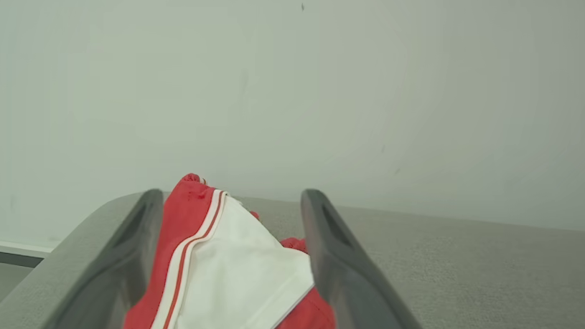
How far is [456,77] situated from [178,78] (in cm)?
41.2

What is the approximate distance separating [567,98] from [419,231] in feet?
1.051

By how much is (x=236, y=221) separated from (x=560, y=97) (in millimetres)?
521

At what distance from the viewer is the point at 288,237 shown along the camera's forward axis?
1.306 feet

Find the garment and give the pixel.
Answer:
[228,287]

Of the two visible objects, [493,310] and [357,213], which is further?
[357,213]

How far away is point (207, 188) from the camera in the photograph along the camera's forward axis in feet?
1.075

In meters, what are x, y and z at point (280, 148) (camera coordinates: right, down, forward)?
(-0.020, -0.026, 0.590)

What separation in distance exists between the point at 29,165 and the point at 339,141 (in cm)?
59.8

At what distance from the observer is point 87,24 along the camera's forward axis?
508mm

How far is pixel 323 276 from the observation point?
85 millimetres

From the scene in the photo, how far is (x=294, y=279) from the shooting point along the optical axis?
273 mm

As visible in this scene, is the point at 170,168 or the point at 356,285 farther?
the point at 170,168

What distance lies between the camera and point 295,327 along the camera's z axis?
0.823 ft

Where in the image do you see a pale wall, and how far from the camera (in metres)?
(228, 24), 0.511 metres

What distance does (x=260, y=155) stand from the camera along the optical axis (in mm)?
595

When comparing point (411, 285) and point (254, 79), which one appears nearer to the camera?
point (411, 285)

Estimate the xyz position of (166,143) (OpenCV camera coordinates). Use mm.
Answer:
(-220, -38, 587)

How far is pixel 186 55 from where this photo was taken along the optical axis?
0.528 metres
